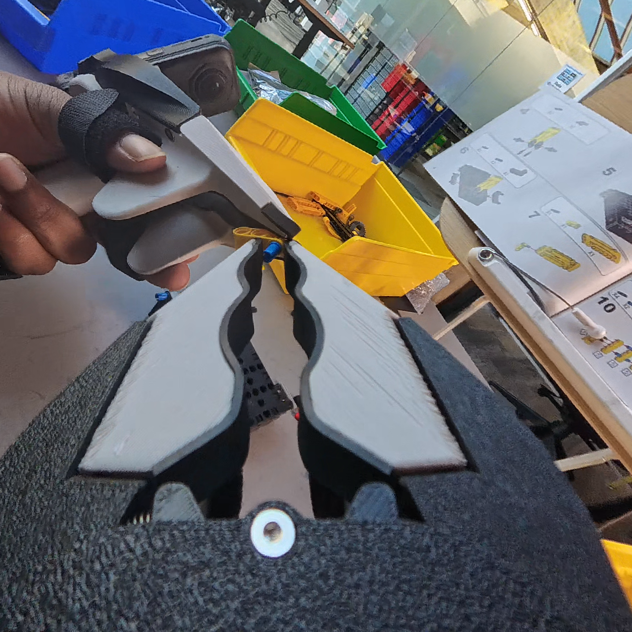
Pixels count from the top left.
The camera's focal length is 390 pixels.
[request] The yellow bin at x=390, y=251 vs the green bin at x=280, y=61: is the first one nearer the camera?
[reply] Yes
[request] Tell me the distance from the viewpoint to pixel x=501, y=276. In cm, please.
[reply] Roughly 32 cm
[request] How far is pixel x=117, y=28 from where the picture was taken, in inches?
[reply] Roughly 14 in
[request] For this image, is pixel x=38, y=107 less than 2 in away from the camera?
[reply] No
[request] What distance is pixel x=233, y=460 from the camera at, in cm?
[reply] Roughly 7 cm
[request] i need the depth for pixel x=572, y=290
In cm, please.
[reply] Roughly 31 cm
